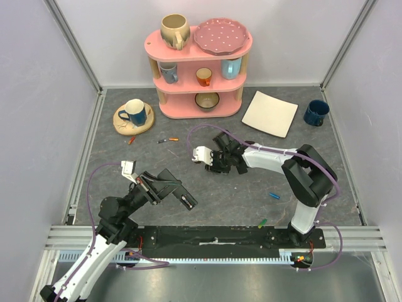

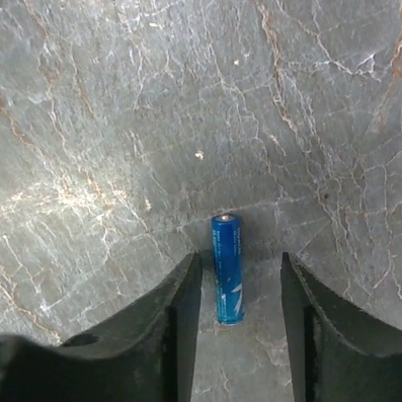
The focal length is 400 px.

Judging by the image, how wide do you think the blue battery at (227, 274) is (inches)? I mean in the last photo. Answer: 0.4
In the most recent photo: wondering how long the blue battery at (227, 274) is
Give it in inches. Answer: 1.7
